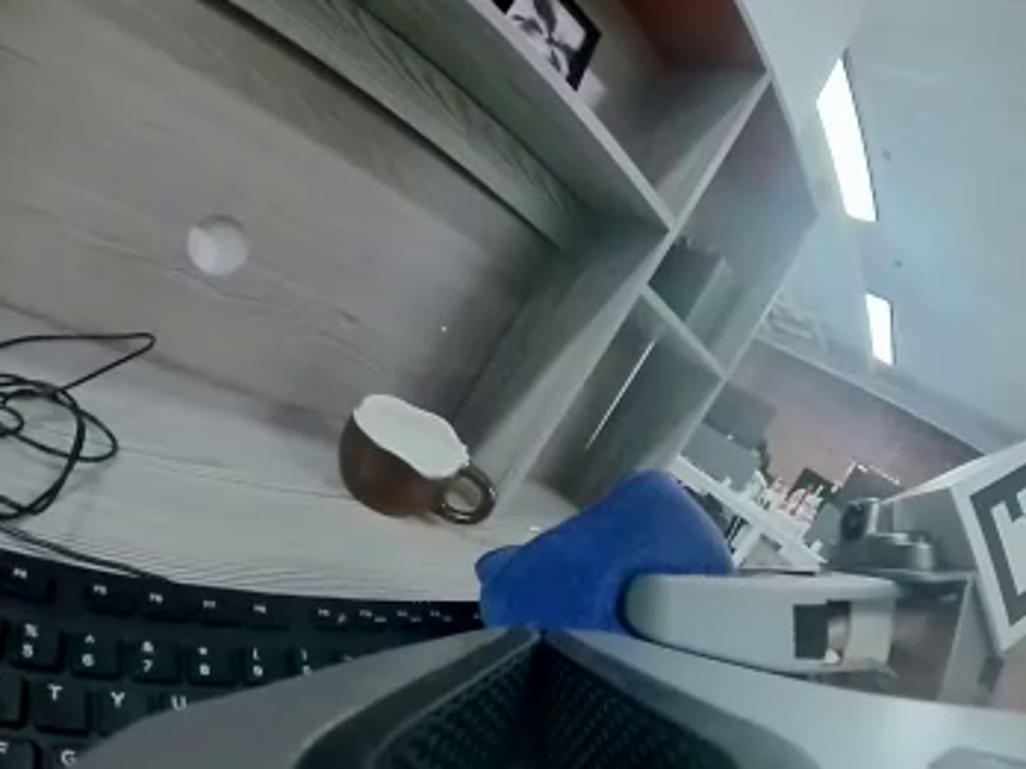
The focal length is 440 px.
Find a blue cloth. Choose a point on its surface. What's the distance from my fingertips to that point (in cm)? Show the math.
Where the fingertips would meet: at (564, 618), depth ≈ 11.0 cm
Blue cloth: at (567, 581), depth ≈ 16.7 cm
Forward = object depth - fingertip depth = 16.7 - 11.0 = 5.7 cm
Right of the fingertips ≈ 0.5 cm
Down from the fingertips ≈ 1.2 cm
Straight-line distance = √(forward² + right² + down²) = √(5.7² + 0.5² + 1.2²) = 5.8 cm
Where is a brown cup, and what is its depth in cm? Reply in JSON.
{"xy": [381, 481], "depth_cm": 32.0}
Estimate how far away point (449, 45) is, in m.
0.27
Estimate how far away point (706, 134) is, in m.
0.40
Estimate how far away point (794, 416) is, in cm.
493.5
